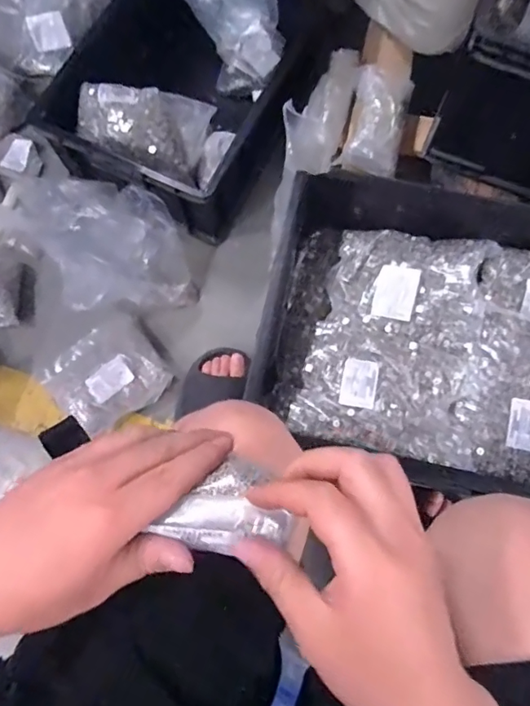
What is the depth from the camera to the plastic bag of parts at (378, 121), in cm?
79.2
